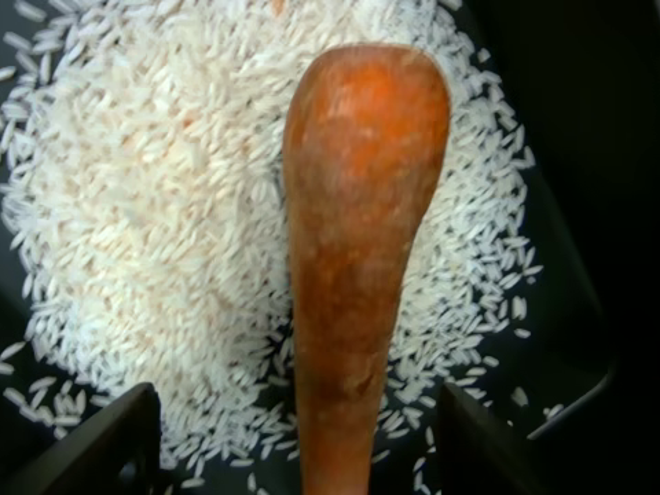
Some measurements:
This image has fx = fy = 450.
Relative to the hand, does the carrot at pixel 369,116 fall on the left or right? Right.
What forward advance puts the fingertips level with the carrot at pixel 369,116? 0.8 in.
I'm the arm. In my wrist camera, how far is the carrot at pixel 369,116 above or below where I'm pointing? 2.2 in up.
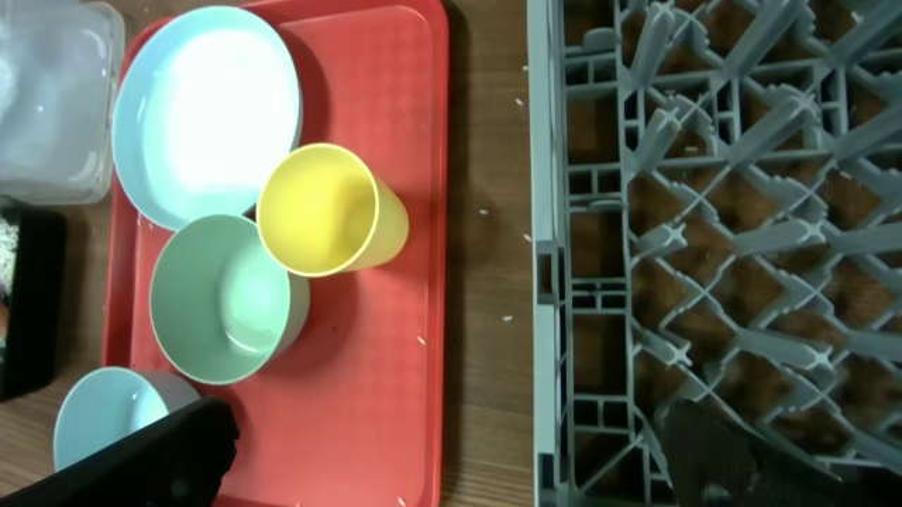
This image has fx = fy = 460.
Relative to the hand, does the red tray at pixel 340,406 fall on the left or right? Left.
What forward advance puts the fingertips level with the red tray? 7.3 in.
